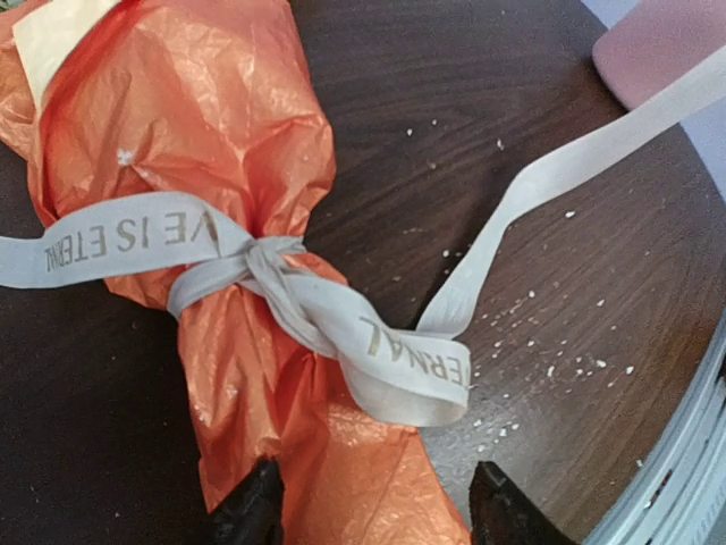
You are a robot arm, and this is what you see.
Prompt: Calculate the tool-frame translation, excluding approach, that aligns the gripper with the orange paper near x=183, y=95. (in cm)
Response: It's 6.8 cm left and 10.0 cm up.

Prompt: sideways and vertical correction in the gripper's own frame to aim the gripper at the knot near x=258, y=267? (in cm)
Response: Go 3.4 cm left and 4.7 cm up.

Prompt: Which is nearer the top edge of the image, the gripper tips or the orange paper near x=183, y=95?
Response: The orange paper near x=183, y=95 is closer to the top edge than the gripper tips.

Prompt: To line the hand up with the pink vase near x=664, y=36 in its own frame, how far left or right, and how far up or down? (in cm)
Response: Go 26.8 cm right and 20.0 cm up.

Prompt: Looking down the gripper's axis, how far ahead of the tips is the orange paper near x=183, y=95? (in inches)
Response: Roughly 2.6 in.

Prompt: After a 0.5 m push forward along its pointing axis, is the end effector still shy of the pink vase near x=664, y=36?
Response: no

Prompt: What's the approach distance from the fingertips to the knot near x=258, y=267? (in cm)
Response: Roughly 3.5 cm.

